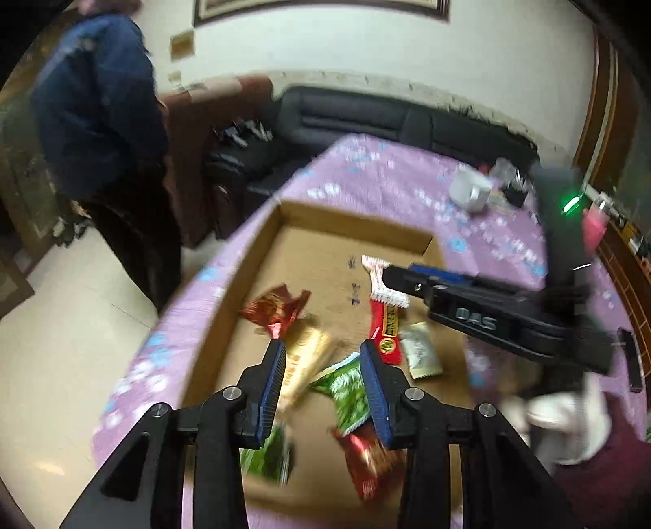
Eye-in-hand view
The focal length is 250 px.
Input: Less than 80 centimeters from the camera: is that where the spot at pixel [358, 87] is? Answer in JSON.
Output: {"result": false}
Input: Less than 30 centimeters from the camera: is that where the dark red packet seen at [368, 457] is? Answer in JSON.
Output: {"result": true}
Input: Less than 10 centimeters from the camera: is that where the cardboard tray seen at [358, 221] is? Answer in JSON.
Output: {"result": false}
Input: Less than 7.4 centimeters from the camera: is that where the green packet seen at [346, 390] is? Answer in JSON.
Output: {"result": false}
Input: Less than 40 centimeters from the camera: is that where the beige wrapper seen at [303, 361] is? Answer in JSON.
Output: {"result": true}
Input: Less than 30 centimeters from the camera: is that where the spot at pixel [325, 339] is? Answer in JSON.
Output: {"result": true}
